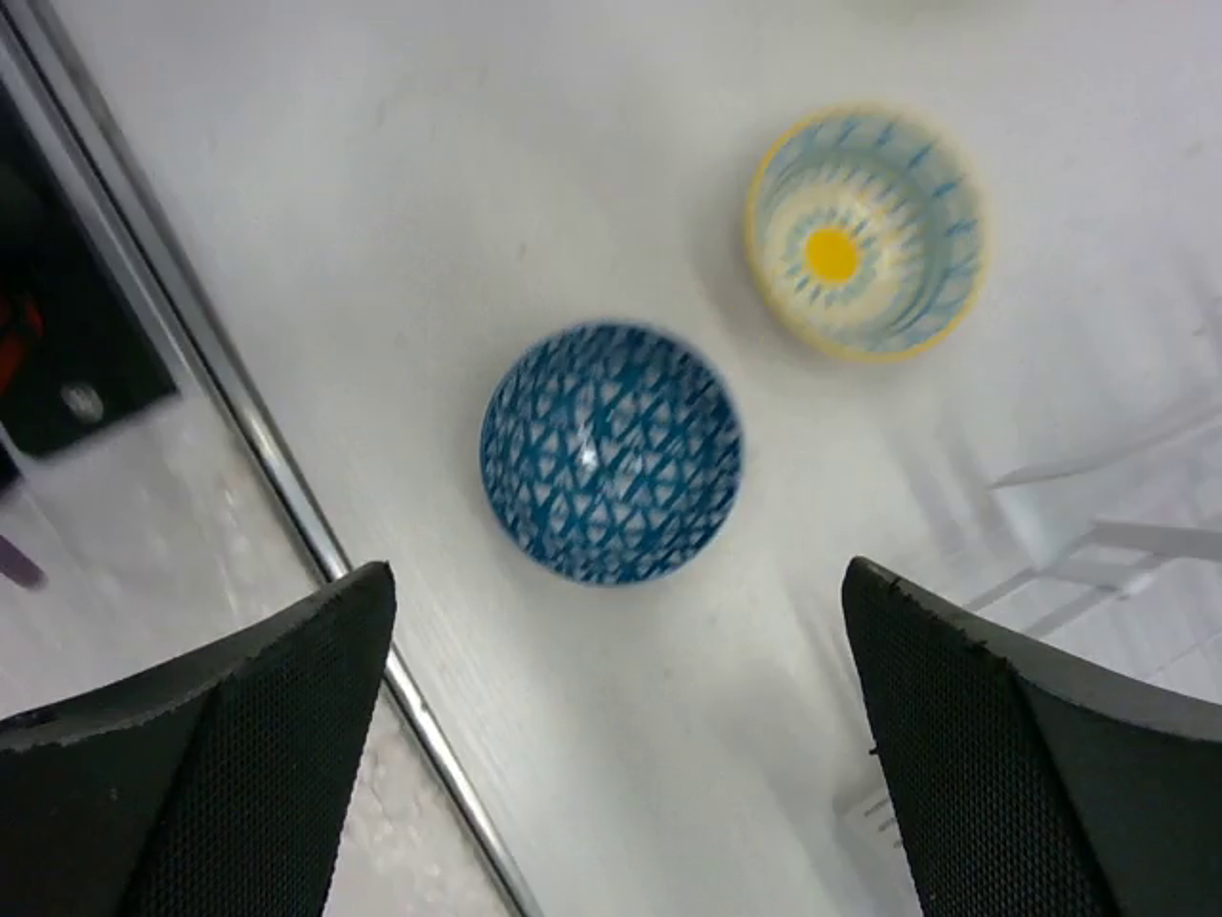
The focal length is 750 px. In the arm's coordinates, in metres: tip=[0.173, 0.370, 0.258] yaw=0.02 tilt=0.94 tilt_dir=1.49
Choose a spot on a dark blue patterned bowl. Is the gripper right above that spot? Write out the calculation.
Dark blue patterned bowl: pixel (610, 476)
Where the gripper would land: (561, 533)
Gap right in the image: about 0.024 m
Gap up in the image: about 0.028 m
Image right, in the arm's axes = (cos(yaw), sin(yaw)) = (cos(0.02), sin(0.02)) = (1.000, 0.020)
Image up, in the arm's axes = (-sin(yaw), cos(yaw)) = (-0.020, 1.000)
Move = gap right * image right + gap up * image up = 0.024 * (1.000, 0.020) + 0.028 * (-0.020, 1.000) = (0.023, 0.028) m
Target = tip + move = (0.173, 0.370) + (0.023, 0.028) = (0.196, 0.398) m
Length of the move = sqrt(0.023^2 + 0.028^2) = 0.036 m
Lined up (within 0.02 m)? 0.036 >= 0.02, so no
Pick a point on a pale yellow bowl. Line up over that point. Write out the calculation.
Pale yellow bowl: pixel (869, 230)
Where the gripper would land: (561, 533)
Gap right in the image: about 0.163 m
Gap up in the image: about 0.161 m
Image right, in the arm's axes = (cos(yaw), sin(yaw)) = (cos(0.02), sin(0.02)) = (1.000, 0.020)
Image up, in the arm's axes = (-sin(yaw), cos(yaw)) = (-0.020, 1.000)
Move = gap right * image right + gap up * image up = 0.163 * (1.000, 0.020) + 0.161 * (-0.020, 1.000) = (0.160, 0.164) m
Target = tip + move = (0.173, 0.370) + (0.160, 0.164) = (0.333, 0.534) m
Length of the move = sqrt(0.160^2 + 0.164^2) = 0.229 m
Lined up before the move (within 0.02 m)? 0.229 >= 0.02, so no
